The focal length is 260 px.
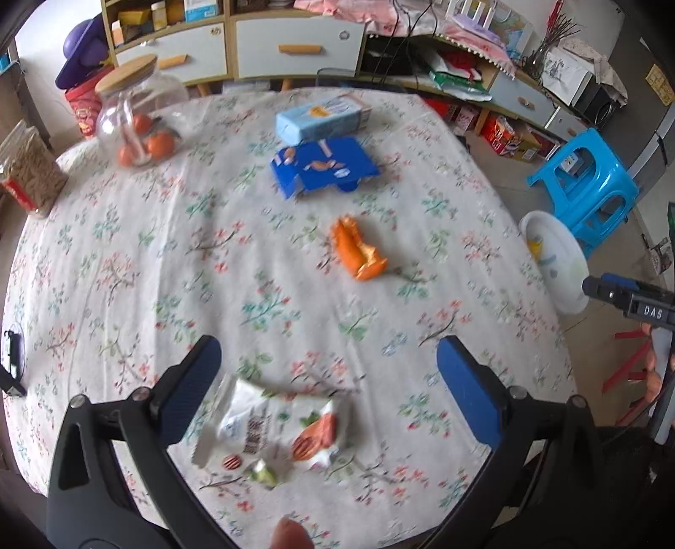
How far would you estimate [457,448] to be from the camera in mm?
157

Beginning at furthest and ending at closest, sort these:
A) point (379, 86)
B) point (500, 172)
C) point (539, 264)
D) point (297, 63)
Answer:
1. point (500, 172)
2. point (379, 86)
3. point (297, 63)
4. point (539, 264)

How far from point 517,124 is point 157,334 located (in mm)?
1498

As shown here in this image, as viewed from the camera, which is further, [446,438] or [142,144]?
[142,144]

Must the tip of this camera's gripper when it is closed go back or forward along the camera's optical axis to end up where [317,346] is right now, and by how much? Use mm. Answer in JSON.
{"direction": "forward", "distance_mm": 62}

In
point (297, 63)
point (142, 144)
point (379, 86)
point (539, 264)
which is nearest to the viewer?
point (142, 144)

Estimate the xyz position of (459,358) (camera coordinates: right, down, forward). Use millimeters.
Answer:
(52, 37, 88)

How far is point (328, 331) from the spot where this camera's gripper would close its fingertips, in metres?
0.07

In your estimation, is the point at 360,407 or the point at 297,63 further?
the point at 297,63

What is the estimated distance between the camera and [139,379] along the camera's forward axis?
153mm

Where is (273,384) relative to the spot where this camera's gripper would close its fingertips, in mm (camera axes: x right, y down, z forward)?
(-40, 53, 45)

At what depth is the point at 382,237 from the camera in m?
0.24

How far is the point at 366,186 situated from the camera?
273 millimetres

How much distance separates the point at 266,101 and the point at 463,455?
48.9 cm

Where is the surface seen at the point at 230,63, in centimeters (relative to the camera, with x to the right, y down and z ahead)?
(-28.8, -59.6, 55.5)

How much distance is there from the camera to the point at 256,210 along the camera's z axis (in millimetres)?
242

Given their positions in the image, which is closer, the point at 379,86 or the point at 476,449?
the point at 476,449

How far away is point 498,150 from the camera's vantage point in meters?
0.91

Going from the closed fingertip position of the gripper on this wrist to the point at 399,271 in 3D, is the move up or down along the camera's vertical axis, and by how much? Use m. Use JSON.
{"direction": "up", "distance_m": 0.030}

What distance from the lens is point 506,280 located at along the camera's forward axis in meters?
0.24

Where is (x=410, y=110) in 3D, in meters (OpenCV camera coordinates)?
(0.139, -0.261, 0.366)

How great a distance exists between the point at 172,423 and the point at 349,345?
151 mm

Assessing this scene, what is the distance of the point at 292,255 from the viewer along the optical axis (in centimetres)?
22.6

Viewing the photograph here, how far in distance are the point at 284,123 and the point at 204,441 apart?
1.032ft

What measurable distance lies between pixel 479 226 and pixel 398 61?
0.71 m

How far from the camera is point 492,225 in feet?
0.90

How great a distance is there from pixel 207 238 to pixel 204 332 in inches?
3.46
